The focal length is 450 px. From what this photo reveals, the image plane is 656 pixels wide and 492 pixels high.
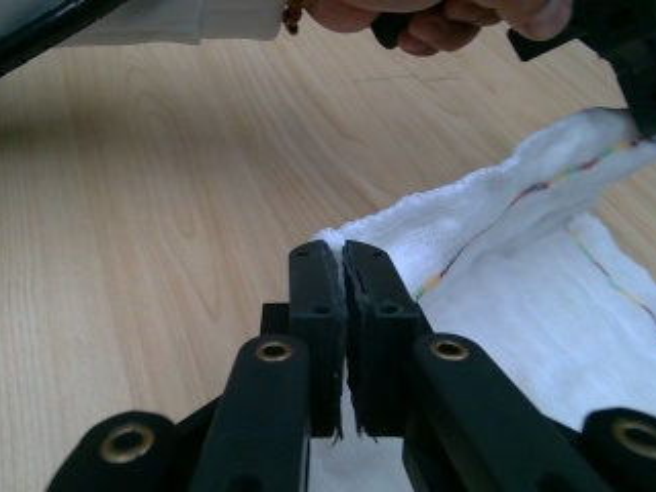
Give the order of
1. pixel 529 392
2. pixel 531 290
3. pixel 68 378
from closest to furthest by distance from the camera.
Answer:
pixel 68 378 < pixel 529 392 < pixel 531 290

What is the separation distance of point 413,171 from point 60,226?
210 mm

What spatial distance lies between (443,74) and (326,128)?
145mm

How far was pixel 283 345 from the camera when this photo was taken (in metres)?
0.070

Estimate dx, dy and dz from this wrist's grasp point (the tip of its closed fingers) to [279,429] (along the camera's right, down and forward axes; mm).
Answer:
(-7, 16, -59)

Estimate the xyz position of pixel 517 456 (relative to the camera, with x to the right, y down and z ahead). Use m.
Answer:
(0.021, 0.023, 0.051)

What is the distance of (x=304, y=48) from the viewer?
36.4cm

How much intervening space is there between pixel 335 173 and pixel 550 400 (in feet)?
0.547

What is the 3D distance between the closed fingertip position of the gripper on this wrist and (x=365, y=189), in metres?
0.170

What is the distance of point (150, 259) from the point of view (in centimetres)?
21.0

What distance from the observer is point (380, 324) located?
7.6 cm

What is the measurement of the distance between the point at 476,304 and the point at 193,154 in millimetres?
180

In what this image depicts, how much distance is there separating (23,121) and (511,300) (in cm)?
29.2

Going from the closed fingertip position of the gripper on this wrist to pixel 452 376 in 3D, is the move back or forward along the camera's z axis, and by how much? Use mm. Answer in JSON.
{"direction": "back", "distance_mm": 48}

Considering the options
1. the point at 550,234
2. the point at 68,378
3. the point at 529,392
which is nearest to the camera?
the point at 68,378

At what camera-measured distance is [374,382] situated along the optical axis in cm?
7.8

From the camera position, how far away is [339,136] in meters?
0.303

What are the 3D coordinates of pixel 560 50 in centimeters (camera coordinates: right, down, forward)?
(24.1, -20.4, 47.7)

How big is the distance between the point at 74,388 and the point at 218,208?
4.44 inches

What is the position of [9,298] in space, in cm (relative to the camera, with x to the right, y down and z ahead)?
(-13.7, 2.2, 18.1)

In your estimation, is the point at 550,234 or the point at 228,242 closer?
the point at 228,242

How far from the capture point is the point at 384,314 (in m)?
0.076

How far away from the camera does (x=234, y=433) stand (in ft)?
0.172

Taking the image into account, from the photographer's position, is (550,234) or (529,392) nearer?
(529,392)

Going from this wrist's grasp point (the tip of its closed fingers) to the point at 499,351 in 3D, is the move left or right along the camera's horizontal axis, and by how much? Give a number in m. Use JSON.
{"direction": "right", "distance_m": 0.082}

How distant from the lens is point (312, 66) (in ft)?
1.146
